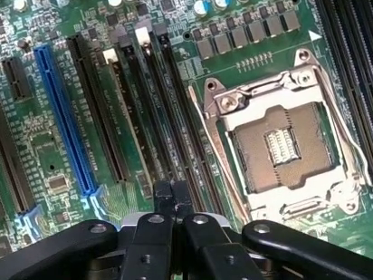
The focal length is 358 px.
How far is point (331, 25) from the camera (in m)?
0.20
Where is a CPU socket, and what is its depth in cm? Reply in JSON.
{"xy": [289, 151], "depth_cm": 20.9}
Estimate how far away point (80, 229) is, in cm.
10.3
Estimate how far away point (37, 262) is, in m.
0.09
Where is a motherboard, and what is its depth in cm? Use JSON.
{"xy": [61, 169], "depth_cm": 21.7}
